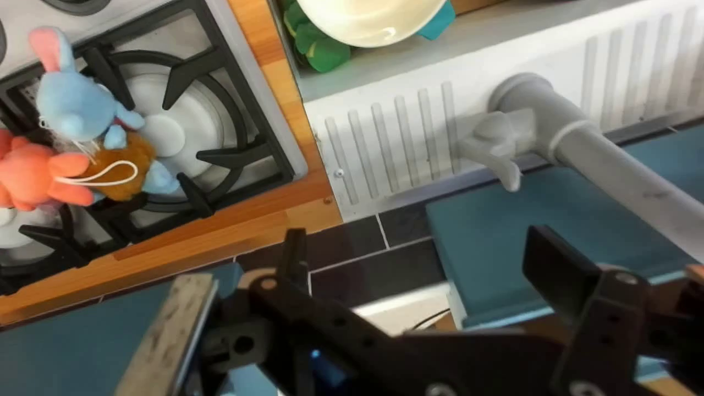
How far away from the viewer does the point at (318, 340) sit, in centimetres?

8.8cm.

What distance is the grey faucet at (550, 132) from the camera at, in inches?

10.8in.

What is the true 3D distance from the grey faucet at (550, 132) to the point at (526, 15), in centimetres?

11.2cm.

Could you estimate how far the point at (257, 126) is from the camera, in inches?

10.9in.

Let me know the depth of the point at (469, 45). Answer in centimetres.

30.0cm.

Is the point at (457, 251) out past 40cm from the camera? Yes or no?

No.

